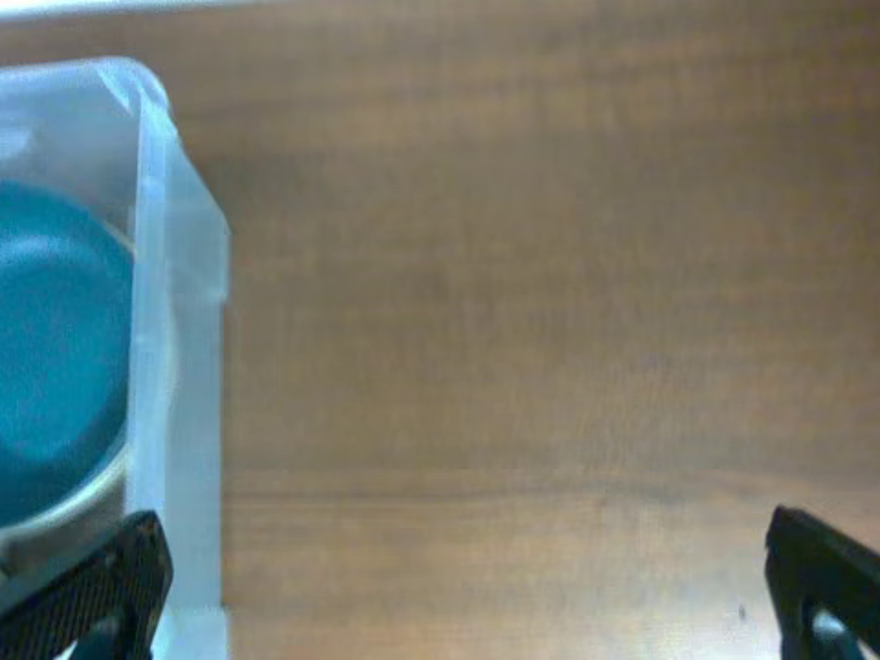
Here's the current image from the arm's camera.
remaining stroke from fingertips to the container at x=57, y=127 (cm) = 28.0
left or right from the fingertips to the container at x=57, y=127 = left
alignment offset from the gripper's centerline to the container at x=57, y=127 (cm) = left by 22.8, up by 3.6
